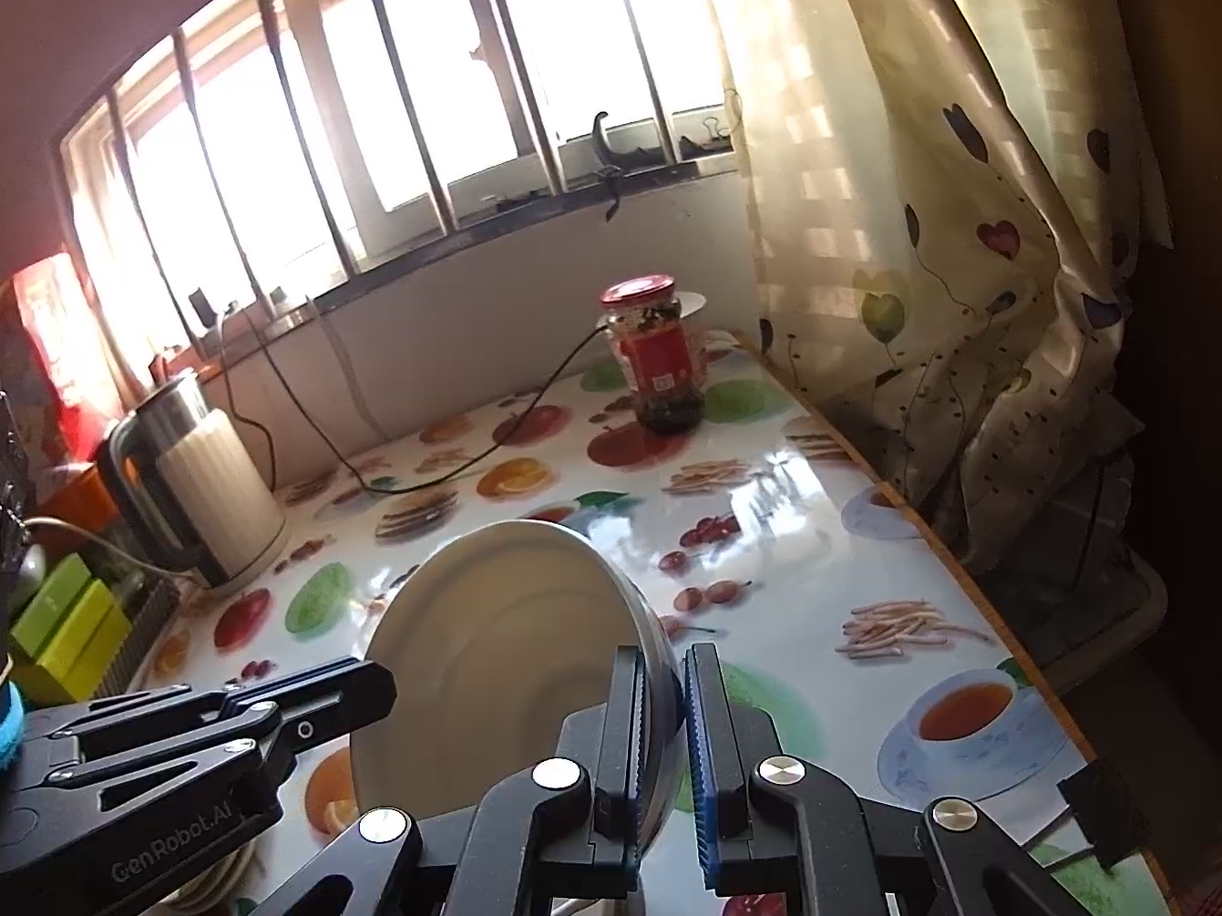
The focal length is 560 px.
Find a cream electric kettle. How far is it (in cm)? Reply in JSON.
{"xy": [178, 469], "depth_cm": 41.7}
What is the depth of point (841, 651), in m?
0.276
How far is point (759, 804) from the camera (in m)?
0.073
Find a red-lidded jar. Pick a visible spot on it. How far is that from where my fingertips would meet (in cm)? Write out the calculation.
Where the fingertips would meet: at (659, 669), depth ≈ 12.9 cm
Red-lidded jar: at (643, 309), depth ≈ 43.8 cm
Forward = object depth - fingertip depth = 43.8 - 12.9 = 30.9 cm
Right of the fingertips ≈ -1.0 cm
Down from the fingertips ≈ -20.5 cm
Total distance = sqrt(forward^2 + right^2 + down^2) = sqrt(30.9^2 + (-1.0)^2 + (-20.5)^2) = 37.1 cm
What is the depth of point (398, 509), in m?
0.528
